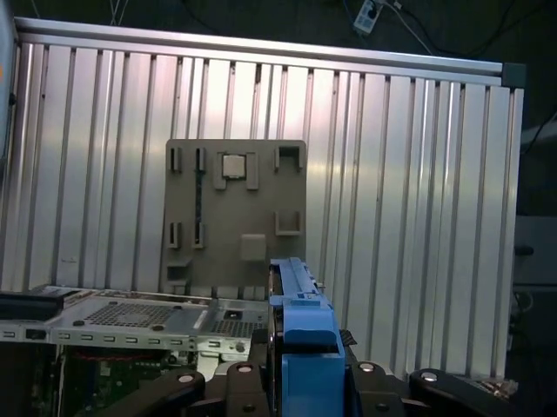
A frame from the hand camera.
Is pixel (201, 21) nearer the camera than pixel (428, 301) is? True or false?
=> False
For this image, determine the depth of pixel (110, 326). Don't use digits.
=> Thirty-five centimetres
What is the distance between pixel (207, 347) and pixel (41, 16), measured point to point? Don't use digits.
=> One hundred sixty-two centimetres
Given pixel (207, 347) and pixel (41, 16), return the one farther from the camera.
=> Pixel (41, 16)
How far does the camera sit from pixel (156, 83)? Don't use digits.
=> Fifty-two centimetres
